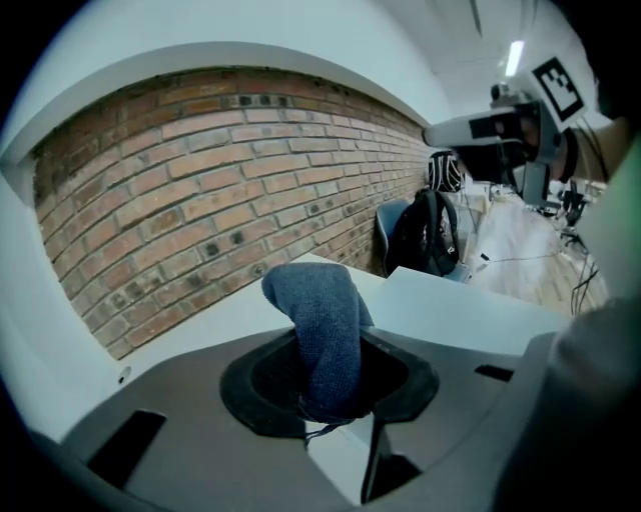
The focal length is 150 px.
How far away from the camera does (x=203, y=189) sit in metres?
0.318

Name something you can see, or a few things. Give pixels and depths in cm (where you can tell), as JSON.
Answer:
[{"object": "blue chair", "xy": [393, 222], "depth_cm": 80.6}, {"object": "panel", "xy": [467, 311]}, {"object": "brick wall", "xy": [200, 191], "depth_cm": 31.4}, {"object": "folded blue cloth", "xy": [324, 329], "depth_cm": 7.7}, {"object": "dark backpack", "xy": [429, 235], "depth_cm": 58.4}]

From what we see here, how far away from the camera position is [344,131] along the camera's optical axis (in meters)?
0.563

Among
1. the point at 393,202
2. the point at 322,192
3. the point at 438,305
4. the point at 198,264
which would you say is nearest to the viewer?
the point at 438,305

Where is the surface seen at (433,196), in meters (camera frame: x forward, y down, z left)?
(0.577, -0.269, -0.497)

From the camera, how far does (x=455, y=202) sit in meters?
1.114

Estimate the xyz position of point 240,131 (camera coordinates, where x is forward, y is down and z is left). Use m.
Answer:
(0.333, -0.361, 0.242)

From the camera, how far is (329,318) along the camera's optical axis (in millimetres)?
78

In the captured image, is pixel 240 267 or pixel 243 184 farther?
pixel 240 267

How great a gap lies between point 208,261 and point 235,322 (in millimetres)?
187

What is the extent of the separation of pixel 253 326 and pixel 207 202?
0.339 metres

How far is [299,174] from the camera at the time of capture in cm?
48.8

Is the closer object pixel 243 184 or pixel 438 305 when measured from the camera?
pixel 438 305

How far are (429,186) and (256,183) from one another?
1601mm

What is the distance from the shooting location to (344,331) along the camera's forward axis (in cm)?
7.7

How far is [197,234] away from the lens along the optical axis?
1.088ft

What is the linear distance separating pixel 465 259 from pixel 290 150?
1915 mm

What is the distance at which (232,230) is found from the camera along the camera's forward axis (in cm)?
39.2
